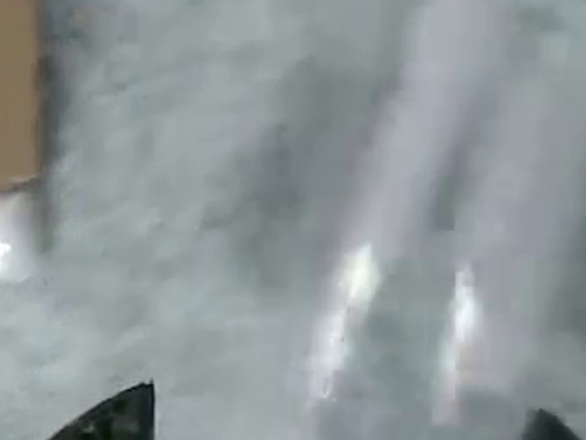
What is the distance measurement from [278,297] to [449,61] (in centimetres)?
5.4

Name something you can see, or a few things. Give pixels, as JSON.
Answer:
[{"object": "uncapped clear bottle", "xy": [442, 217]}]

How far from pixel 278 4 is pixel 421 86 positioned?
30 millimetres

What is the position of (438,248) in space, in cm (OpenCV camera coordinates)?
(2.7, 0.6, 15.2)

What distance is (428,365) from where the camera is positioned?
155 millimetres

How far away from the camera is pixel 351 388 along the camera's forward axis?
0.157 m

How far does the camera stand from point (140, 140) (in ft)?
0.510

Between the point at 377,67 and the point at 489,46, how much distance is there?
0.019 metres

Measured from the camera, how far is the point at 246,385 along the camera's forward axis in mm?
160

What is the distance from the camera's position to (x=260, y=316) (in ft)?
0.518

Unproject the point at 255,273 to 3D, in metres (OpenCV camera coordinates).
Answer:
(-0.007, 0.011, 0.157)

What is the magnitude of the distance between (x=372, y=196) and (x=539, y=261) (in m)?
0.032

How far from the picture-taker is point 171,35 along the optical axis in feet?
0.499

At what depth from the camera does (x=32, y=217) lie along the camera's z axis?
153mm

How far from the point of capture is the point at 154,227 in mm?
158
